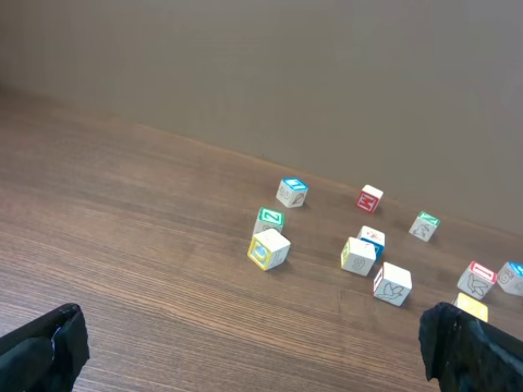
<question>How wide do my fingers need to spread to hold the airplane cube at x=393, y=278? Tell me briefly.</question>
<answer>Roughly 3.6 centimeters.</answer>
<question>At what distance from the camera does the airplane cube at x=393, y=278 appear? Tell me briefly.</question>
<answer>Somewhere near 37.4 centimeters.</answer>
